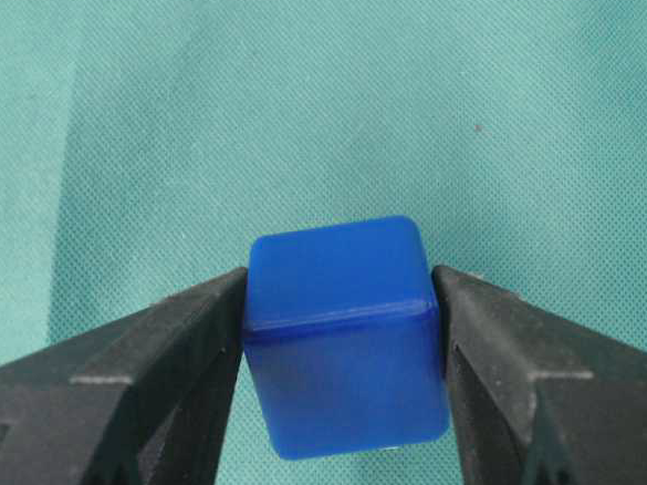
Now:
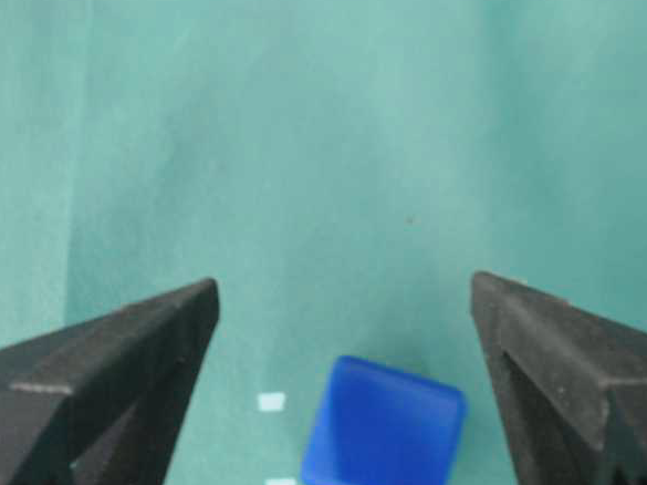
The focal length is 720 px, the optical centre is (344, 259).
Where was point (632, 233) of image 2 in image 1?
out of view
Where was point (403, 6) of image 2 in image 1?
out of view
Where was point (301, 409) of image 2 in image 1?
hidden
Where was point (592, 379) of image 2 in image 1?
on the gripper
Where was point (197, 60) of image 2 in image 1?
out of view
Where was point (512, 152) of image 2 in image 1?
[610, 106]
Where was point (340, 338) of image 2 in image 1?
hidden
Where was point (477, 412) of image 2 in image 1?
hidden
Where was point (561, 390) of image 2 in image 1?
on the gripper
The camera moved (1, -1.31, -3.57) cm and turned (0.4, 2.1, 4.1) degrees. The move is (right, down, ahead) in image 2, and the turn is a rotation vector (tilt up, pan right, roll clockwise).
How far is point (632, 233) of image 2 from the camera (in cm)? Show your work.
In image 1: out of view, so can't triangulate
Depth ≈ 26.6 cm
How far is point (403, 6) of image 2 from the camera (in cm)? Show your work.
In image 1: out of view, so can't triangulate
Depth ≈ 27.7 cm
